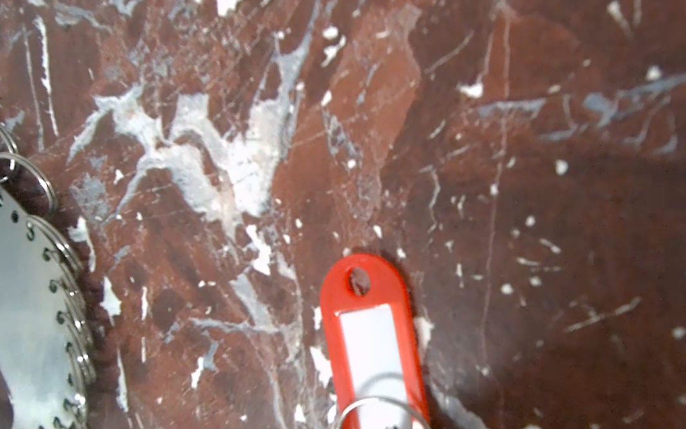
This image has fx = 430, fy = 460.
pixel 368,194–the red key tag at pixel 375,351 distance: 3.3 cm.
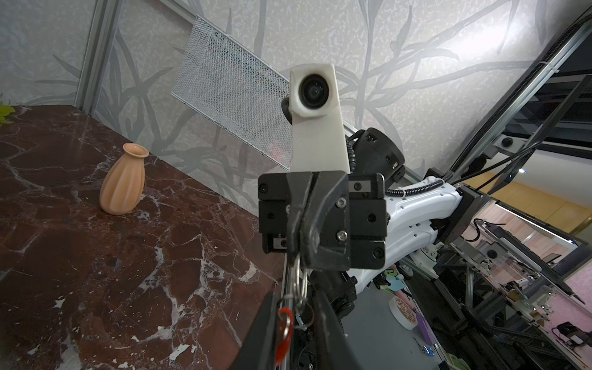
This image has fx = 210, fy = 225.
pixel 203,52–pixel 117,250 distance: 48.3 cm.
